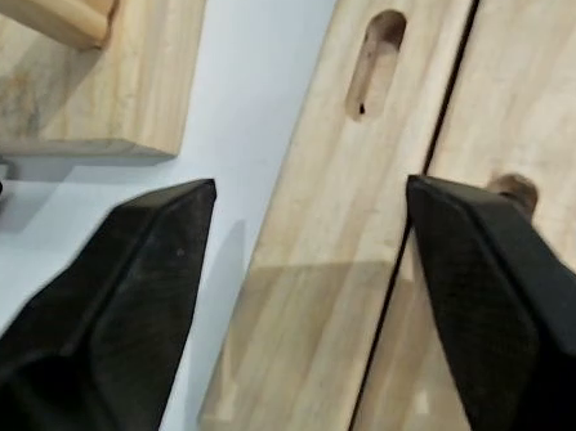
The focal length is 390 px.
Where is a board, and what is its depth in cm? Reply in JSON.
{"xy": [281, 399], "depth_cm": 10.3}
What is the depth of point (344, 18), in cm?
11.8
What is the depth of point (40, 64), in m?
0.153
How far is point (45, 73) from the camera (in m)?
0.151
